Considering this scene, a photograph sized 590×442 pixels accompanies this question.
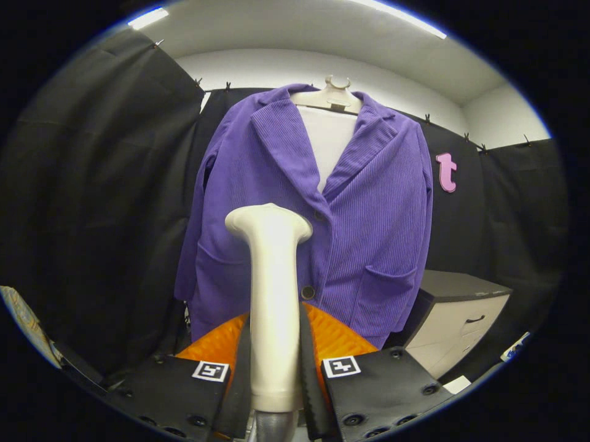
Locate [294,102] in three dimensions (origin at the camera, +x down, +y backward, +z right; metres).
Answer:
(-0.268, -0.331, 0.004)

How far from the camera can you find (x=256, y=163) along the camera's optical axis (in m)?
0.281

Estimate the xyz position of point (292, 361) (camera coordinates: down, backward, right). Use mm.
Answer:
(85, -82, 1)

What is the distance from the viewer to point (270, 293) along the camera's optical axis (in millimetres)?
123

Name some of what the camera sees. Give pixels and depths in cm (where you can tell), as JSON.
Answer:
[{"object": "jacket", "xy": [310, 215]}, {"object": "hanger", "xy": [335, 95]}, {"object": "steamer", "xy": [273, 307], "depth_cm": 11.4}, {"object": "cabinet", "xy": [460, 319]}]

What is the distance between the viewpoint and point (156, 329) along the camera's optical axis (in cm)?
70.4

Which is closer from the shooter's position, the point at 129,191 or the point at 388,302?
the point at 388,302

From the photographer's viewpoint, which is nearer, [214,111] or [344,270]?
[344,270]

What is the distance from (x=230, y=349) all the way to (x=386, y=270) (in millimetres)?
253

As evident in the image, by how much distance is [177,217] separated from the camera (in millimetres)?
877

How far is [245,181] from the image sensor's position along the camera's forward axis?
0.280 metres

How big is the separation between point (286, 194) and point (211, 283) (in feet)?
0.595

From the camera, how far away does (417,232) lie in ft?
0.910

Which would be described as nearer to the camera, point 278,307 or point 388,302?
point 278,307

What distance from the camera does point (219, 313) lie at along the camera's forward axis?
0.253 meters

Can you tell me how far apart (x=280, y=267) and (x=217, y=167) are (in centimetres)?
21.6

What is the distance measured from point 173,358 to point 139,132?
0.872 meters

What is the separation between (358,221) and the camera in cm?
27.1
